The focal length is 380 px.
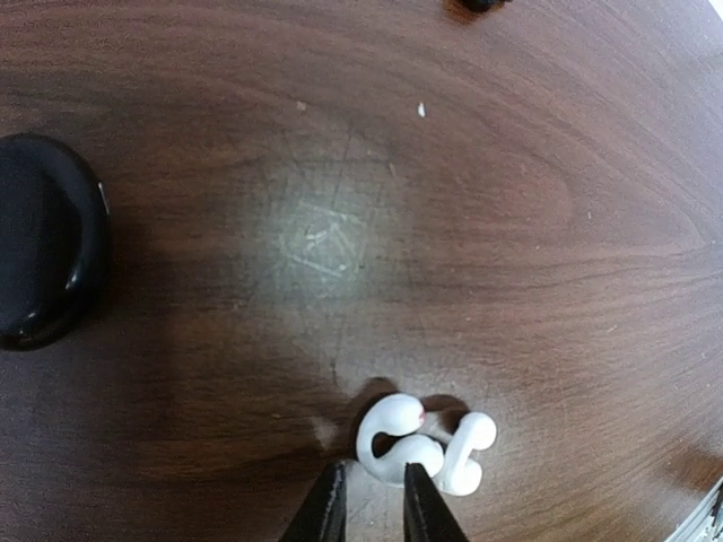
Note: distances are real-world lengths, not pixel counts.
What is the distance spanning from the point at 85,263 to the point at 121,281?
14 mm

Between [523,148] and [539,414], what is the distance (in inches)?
4.08

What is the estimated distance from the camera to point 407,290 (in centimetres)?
11.1

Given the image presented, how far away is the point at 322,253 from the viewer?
0.101 meters

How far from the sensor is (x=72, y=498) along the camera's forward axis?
7.3cm

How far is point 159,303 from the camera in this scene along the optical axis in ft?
0.279

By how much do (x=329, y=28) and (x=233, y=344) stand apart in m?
0.098

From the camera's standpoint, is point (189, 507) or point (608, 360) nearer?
point (189, 507)

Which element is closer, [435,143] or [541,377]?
[435,143]

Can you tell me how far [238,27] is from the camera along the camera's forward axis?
89mm

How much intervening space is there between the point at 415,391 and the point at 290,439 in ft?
0.131

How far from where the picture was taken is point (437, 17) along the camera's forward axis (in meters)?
0.115

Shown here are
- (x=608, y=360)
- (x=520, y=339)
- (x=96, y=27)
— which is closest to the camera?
(x=96, y=27)

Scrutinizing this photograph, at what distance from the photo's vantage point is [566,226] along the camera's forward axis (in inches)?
5.45

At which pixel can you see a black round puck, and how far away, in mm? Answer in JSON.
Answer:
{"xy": [40, 254], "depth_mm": 60}

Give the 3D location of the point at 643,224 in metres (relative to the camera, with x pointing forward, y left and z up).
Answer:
(0.166, -0.145, 0.031)

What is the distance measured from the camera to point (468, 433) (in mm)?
107

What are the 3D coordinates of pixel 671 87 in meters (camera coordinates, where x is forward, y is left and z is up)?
(0.195, -0.222, 0.144)
